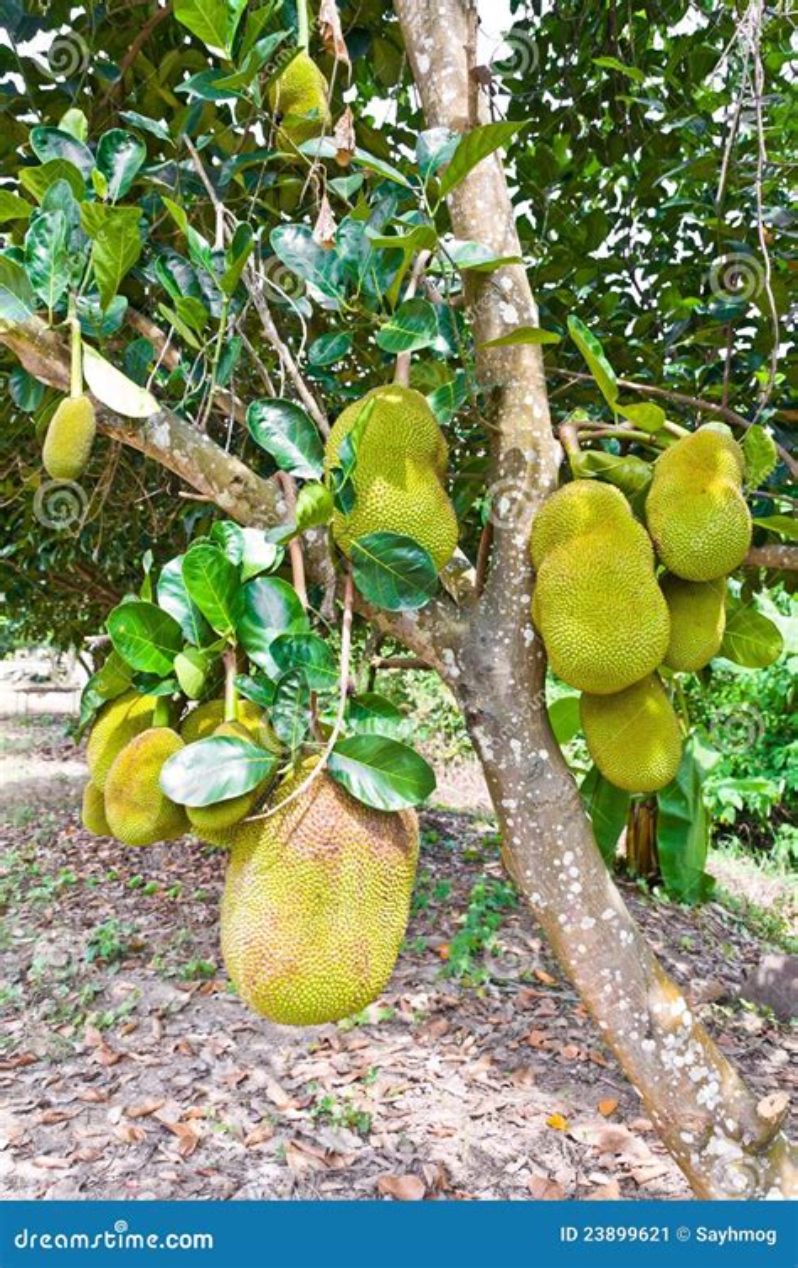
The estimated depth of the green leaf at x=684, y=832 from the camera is 3.01 m.
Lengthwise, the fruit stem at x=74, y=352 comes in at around 0.17 m.
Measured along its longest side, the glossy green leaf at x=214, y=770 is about 0.17 m.
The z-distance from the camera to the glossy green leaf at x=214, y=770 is 1.86 m.
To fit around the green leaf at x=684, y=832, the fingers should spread 0.12 m.
